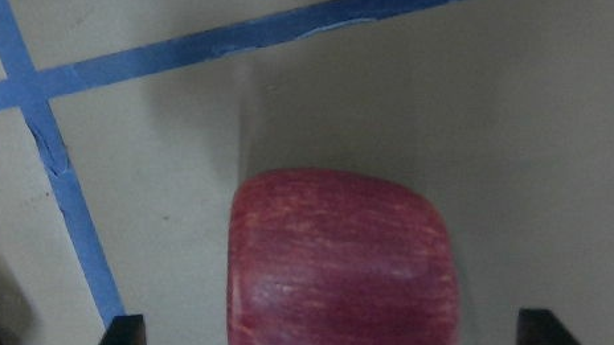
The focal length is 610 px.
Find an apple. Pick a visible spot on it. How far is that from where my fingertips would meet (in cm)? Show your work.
Where the fingertips would meet: at (327, 326), depth ~ 16.0 cm
Apple: at (343, 290), depth ~ 16.0 cm
Ahead = object depth - fingertip depth = 16.0 - 16.0 = 0.0 cm
Right of the fingertips ~ 0.4 cm
Down from the fingertips ~ -1.0 cm
Total distance = sqrt(ahead**2 + right**2 + down**2) = sqrt(0.0**2 + 0.4**2 + (-1.0)**2) = 1.1 cm
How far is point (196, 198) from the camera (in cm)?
22.0
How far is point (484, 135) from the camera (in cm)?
21.3
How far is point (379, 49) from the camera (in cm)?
20.4
